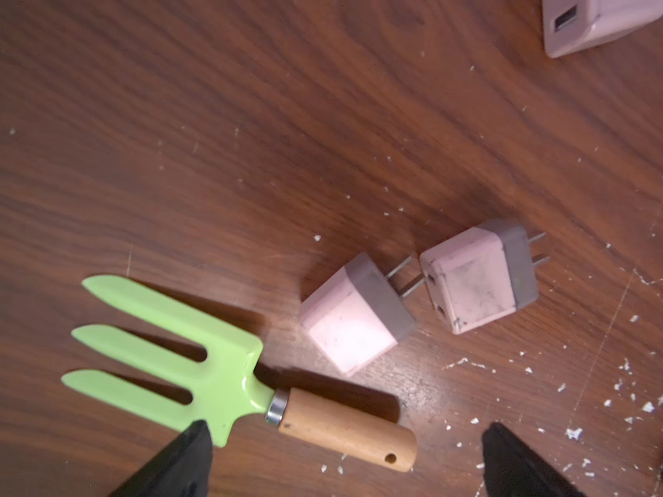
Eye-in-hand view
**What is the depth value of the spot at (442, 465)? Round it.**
19cm

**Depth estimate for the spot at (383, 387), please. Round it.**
17cm

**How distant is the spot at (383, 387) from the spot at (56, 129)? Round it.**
20cm

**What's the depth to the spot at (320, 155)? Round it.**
14cm

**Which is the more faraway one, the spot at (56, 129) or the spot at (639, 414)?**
The spot at (639, 414)

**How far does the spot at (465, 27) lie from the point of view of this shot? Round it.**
13cm

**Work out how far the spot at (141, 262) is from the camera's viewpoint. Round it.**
14cm

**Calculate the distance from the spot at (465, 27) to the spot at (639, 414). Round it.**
28cm

